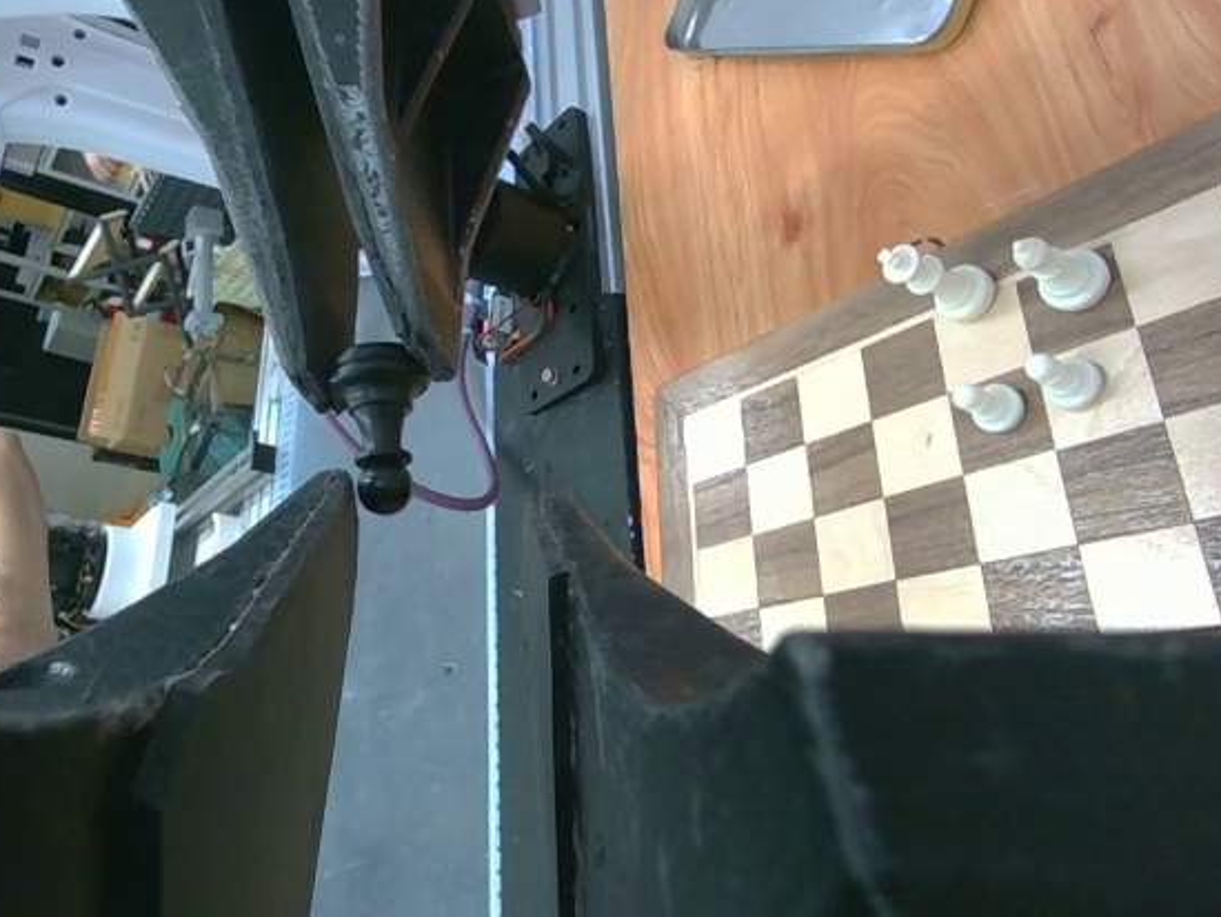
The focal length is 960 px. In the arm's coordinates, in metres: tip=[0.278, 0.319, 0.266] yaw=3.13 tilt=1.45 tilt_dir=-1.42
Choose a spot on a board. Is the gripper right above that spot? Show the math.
Board: pixel (1206, 505)
Spot straight below the gripper: (1154, 672)
Error right in the picture ≈ 0.035 m
Error up in the picture ≈ 0.035 m
Picture right, in the arm's axes = (cos(yaw), sin(yaw)) = (cos(3.13), sin(3.13)) = (-1.000, 0.012)
Picture up, in the arm's axes = (-sin(yaw), cos(yaw)) = (-0.012, -1.000)
Move = error right · picture right + error up · picture up = 0.035 · (-1.000, 0.012) + 0.035 · (-0.012, -1.000) = (-0.035, -0.035) m
New position = tip + move = (0.278, 0.319) + (-0.035, -0.035) = (0.243, 0.284) m
Length of the move = √((-0.035)² + (-0.035)²) = 0.049 m
Lined up (within 0.02 m)? 0.049 ≥ 0.02, so no
